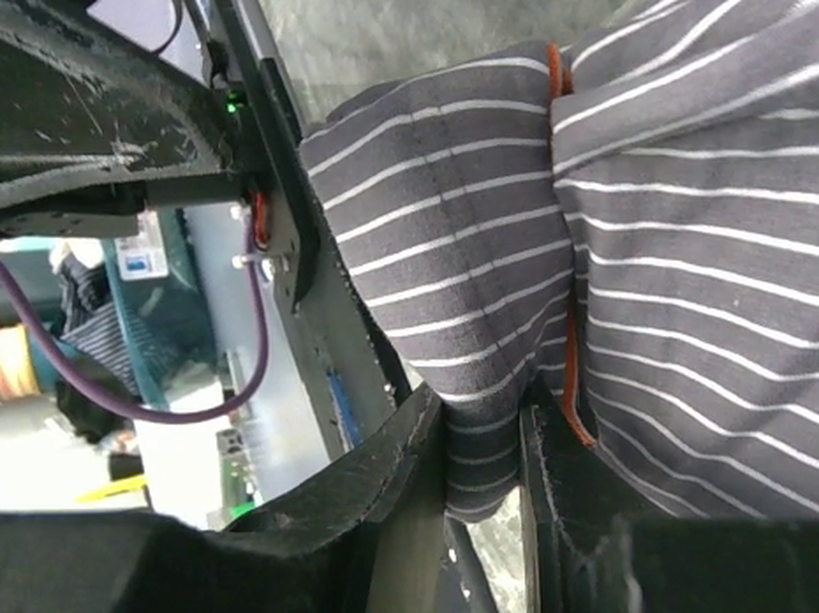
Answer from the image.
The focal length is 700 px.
- To get the orange-red tag near [555, 73] sliding toward the underwear near [779, 293], which side of it do I hit, left or right, camera view?
A. left
B. right
- A
- Moving rightward in the image from the underwear near [779, 293], is the gripper heading toward or away from the orange-red tag near [555, 73]?
A. away from
B. toward
- A
- With y measured upward from the image's bottom edge, is the y of the orange-red tag near [555, 73] less than the y of the underwear near [779, 293]?
A. yes
B. no
- B
